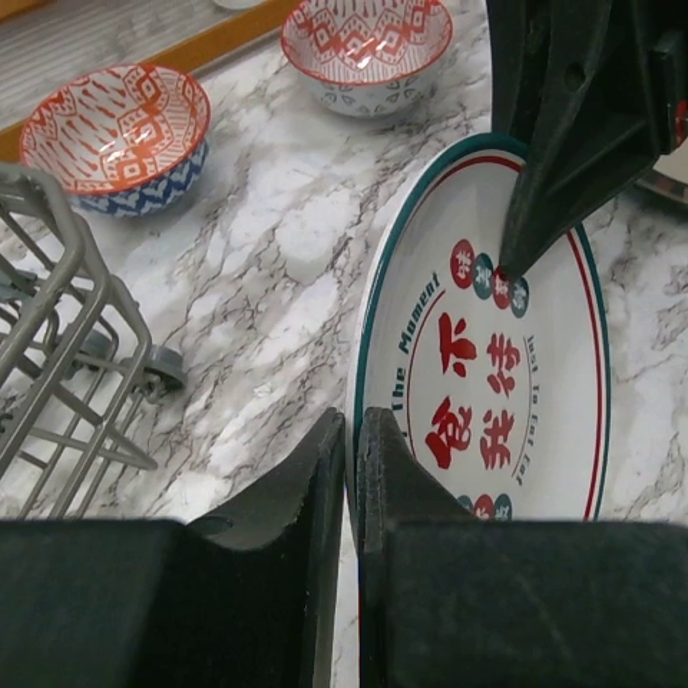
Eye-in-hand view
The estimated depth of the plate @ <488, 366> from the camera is 0.227 m.
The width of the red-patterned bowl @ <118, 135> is 0.118 m.
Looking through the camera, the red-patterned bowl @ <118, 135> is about 0.395 m away.
